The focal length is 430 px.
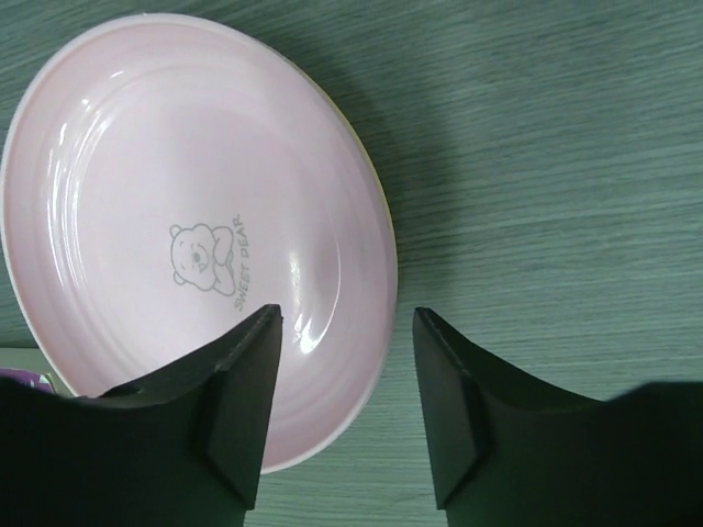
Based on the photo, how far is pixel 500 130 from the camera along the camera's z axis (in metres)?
0.17

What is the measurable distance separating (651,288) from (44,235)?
0.28 m

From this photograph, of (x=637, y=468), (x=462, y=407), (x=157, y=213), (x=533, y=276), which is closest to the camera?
(x=637, y=468)

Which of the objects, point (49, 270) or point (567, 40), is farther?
point (49, 270)

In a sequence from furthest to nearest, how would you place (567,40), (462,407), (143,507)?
(567,40) → (462,407) → (143,507)

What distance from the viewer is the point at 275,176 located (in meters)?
0.18

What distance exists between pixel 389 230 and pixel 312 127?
1.91 inches

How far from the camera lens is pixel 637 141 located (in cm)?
15.5

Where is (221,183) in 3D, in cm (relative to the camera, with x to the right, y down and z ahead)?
(-5.8, -3.5, 19.0)

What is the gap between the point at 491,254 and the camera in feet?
0.59

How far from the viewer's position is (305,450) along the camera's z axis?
18.1 centimetres

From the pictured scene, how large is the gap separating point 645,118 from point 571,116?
0.080 feet

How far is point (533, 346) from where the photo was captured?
0.18m

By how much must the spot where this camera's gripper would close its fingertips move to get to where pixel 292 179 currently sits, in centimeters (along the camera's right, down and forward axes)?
(-2.2, -5.3, 3.0)

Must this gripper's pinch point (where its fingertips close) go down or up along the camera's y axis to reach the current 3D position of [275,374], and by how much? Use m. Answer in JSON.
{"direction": "down", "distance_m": 0.018}

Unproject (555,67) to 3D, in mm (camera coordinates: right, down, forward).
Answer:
(74, -72, 156)

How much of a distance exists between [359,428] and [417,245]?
4.00 inches

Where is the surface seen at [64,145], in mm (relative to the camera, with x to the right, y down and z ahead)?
(-134, -54, 197)

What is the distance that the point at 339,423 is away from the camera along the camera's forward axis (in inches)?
6.75

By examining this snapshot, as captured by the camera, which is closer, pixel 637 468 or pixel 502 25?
pixel 637 468

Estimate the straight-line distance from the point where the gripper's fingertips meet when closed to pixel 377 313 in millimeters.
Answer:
22

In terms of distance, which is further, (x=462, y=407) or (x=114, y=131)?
(x=114, y=131)

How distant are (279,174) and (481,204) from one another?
0.09 meters

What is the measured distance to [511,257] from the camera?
6.99 inches

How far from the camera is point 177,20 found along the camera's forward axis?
0.15m

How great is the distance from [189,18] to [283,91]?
0.137 feet

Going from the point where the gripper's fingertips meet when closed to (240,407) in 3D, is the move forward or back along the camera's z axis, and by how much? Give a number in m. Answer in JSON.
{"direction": "back", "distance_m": 0.053}
